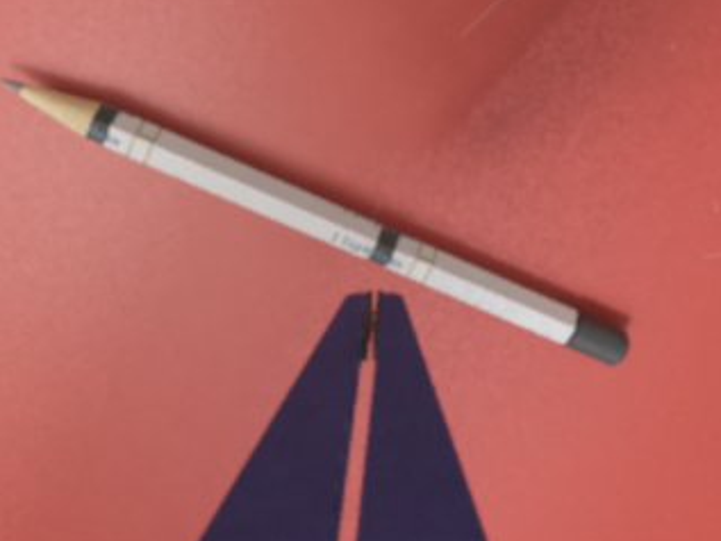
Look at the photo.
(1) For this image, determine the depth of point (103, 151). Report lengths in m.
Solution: About 0.178 metres
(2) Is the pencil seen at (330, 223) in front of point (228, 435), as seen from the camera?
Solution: Yes
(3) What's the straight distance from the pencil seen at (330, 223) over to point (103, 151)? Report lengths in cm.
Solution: About 4.8 centimetres
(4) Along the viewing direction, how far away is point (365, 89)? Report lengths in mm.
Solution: About 168 millimetres
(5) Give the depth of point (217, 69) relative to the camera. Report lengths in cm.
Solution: About 16.8 centimetres
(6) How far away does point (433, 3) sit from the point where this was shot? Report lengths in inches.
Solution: About 6.2 inches
